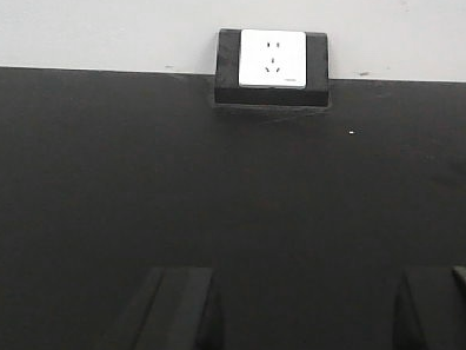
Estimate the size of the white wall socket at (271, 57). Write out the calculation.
Real span ≈ 8.6 cm
Endpoints: (239, 57), (305, 59)
Span in the image = √((305 - 239)² + (59 - 57)²) = 66 px
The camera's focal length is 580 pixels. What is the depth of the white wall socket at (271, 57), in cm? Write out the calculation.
Distance from the camera = focal length · real span / span in the image = 580 · 8.6 / 66 = 75.6 cm
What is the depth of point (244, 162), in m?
0.638
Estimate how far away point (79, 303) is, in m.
0.455
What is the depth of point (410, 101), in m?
0.782
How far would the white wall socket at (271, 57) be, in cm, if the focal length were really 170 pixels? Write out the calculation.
Distance from the camera = focal length · real span / span in the image = 170 · 8.6 / 66 = 22.2 cm
